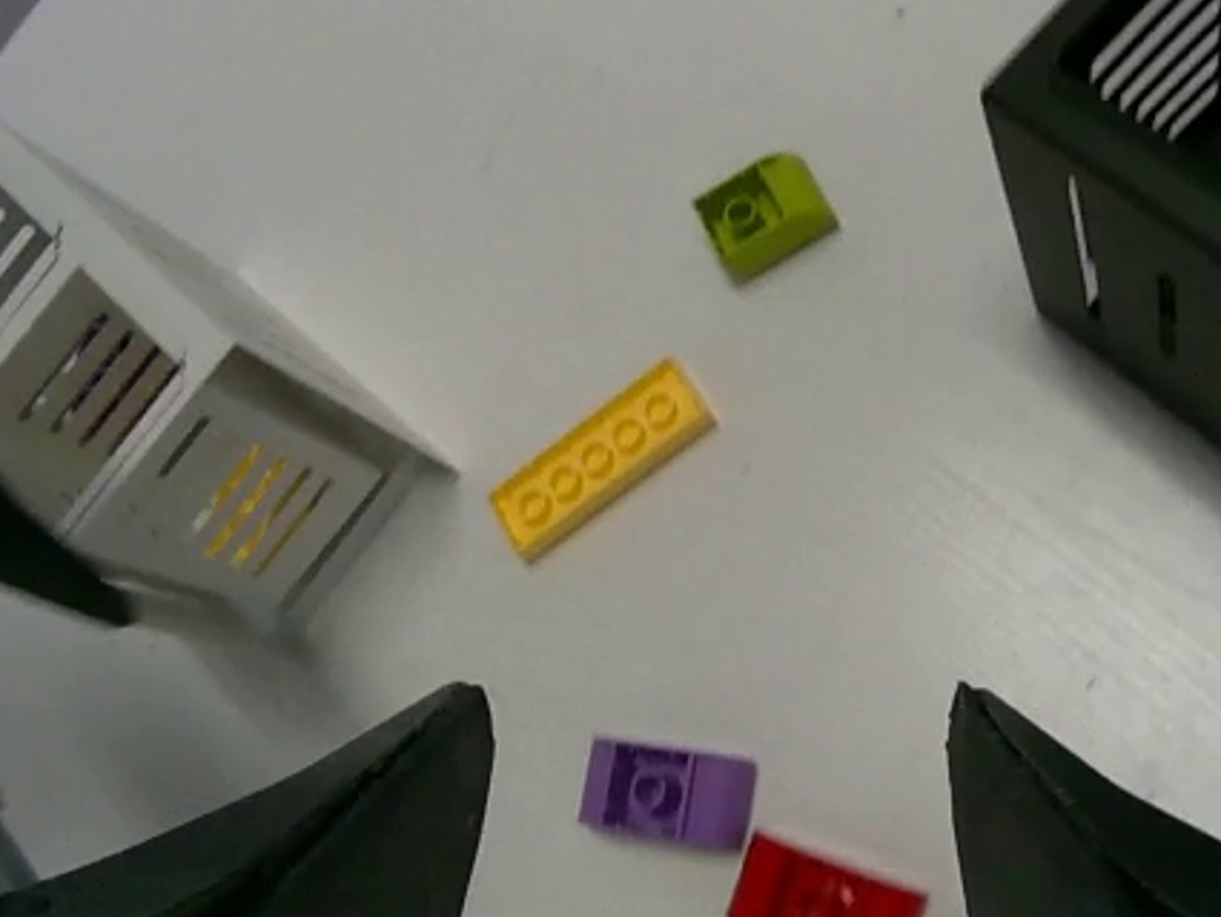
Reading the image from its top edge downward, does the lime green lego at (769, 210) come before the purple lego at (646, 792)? yes
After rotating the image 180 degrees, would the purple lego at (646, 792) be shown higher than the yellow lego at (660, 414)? yes
